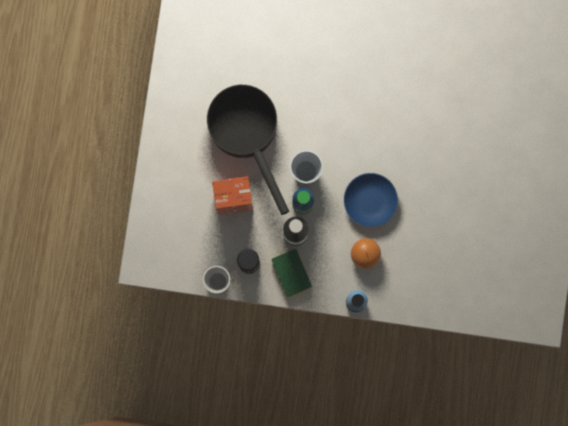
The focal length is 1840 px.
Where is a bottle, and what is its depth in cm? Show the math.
Pixel: (295, 231)
Edges: (283, 231), (307, 231)
Span in pixels = 307 - 283 = 24 px
Real span ≈ 5.7 cm
Depth = focal length · real span / span in pixels = 1840 · 5.7 / 24 = 437.0 cm
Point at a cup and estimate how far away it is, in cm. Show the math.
Pixel: (216, 279)
Edges: (207, 288), (225, 270)
Span in pixels = √((225 - 207)² + (288 - 270)²) = 25 px
Real span ≈ 6.3 cm
Depth = focal length · real span / span in pixels = 1840 · 6.3 / 25 = 463.7 cm
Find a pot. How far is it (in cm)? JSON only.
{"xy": [246, 128], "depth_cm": 450.7}
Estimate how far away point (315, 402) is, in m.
5.097
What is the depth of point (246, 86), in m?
4.430
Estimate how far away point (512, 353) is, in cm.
510.8
